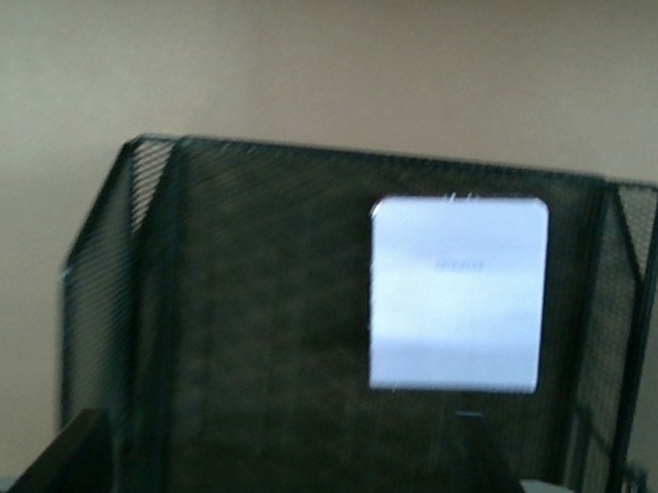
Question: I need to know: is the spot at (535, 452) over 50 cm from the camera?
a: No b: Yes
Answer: a: No

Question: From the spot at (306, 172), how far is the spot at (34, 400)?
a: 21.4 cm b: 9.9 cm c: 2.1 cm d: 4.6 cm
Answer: a: 21.4 cm

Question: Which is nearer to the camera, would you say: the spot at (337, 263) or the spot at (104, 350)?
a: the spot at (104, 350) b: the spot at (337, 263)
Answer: a: the spot at (104, 350)

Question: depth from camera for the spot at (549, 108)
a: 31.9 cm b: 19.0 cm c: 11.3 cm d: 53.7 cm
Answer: a: 31.9 cm

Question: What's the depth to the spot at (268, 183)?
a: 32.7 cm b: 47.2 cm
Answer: a: 32.7 cm

